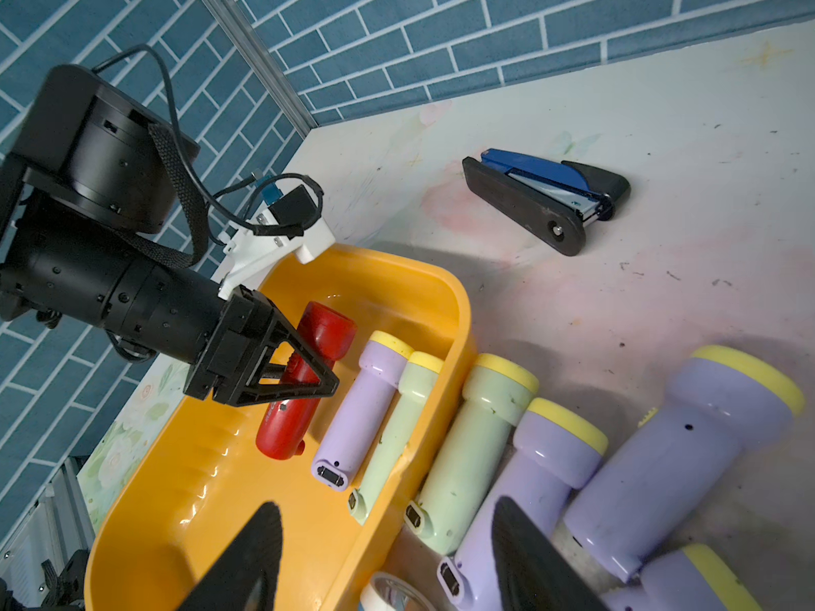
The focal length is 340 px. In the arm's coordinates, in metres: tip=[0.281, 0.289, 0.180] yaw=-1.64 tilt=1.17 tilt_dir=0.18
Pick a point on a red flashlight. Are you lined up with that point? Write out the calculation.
Red flashlight: pixel (326, 329)
Spot straight below the gripper: (515, 558)
Offset right in the image ≈ -0.095 m
Offset up in the image ≈ 0.138 m
Image right, in the arm's axes = (cos(yaw), sin(yaw)) = (cos(-1.64), sin(-1.64)) = (-0.069, -0.998)
Image up, in the arm's axes = (-sin(yaw), cos(yaw)) = (0.998, -0.069)
Move = offset right × image right + offset up × image up = -0.095 × (-0.069, -0.998) + 0.138 × (0.998, -0.069) = (0.144, 0.085) m
New position = tip + move = (0.281, 0.289) + (0.144, 0.085) = (0.425, 0.374) m
Length of the move = √(0.144² + 0.085²) = 0.167 m
Lined up (within 0.02 m)? 0.167 ≥ 0.02, so no
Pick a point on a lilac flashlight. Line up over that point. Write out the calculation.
Lilac flashlight: pixel (360, 414)
Spot straight below the gripper: (515, 558)
Offset right in the image ≈ -0.090 m
Offset up in the image ≈ 0.088 m
Image right, in the arm's axes = (cos(yaw), sin(yaw)) = (cos(-1.64), sin(-1.64)) = (-0.069, -0.998)
Image up, in the arm's axes = (-sin(yaw), cos(yaw)) = (0.998, -0.069)
Move = offset right × image right + offset up × image up = -0.090 × (-0.069, -0.998) + 0.088 × (0.998, -0.069) = (0.094, 0.084) m
New position = tip + move = (0.281, 0.289) + (0.094, 0.084) = (0.375, 0.373) m
Length of the move = √(0.094² + 0.084²) = 0.126 m
Lined up already (within 0.02 m)? 0.126 ≥ 0.02, so no
